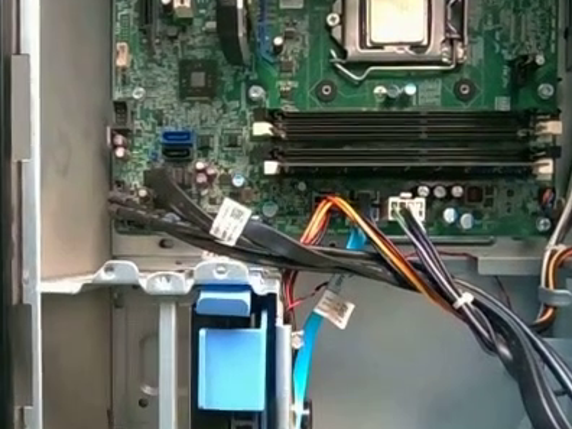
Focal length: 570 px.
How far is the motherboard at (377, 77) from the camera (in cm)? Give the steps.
Real size ~ 24.3 cm
Edge pixels: (114, 77), (556, 77)
Size in the image = 556 - 114 = 442 px
Depth = focal length * real size / size in the image = 570 * 24.3 / 442 = 31.3 cm
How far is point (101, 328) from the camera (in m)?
0.322
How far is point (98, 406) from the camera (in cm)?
31.2
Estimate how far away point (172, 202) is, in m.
0.266
